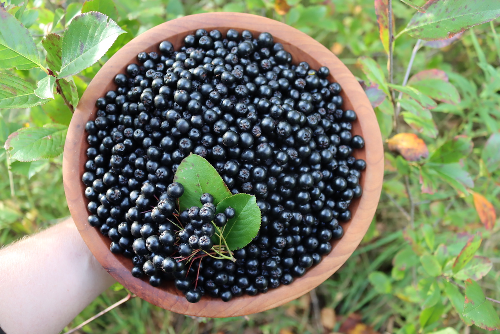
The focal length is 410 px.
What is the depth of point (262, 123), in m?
0.305
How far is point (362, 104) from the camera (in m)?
0.346
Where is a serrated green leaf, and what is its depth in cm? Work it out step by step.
Position in the image: (87, 41)
Endpoints: (58, 77), (107, 17)
Span in the image = √((107 - 58)² + (77 - 17)²) = 77 px
Physical span ≈ 5.5 cm
Depth = focal length × physical span / span in the image = 410 × 5.5 / 77 = 29.3 cm
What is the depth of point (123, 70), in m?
0.343
